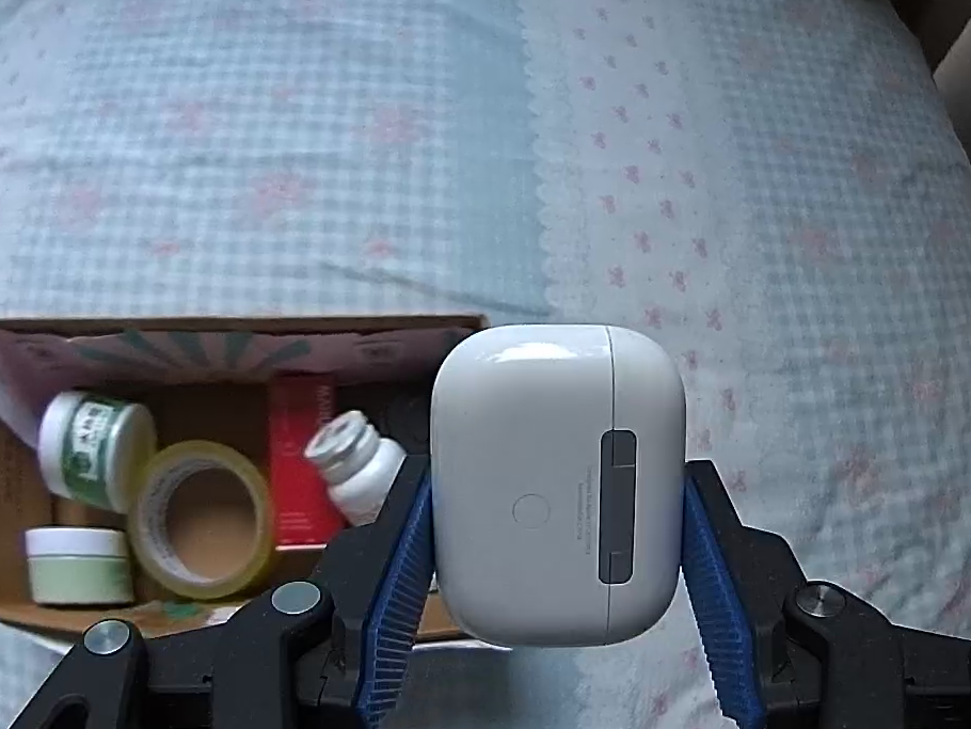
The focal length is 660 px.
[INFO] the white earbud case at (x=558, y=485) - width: 4 centimeters.
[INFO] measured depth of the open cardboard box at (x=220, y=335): 33 centimeters.
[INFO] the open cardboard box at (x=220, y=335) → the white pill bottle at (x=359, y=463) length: 11 centimeters.
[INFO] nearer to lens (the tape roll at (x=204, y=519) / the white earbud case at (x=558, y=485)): The white earbud case.
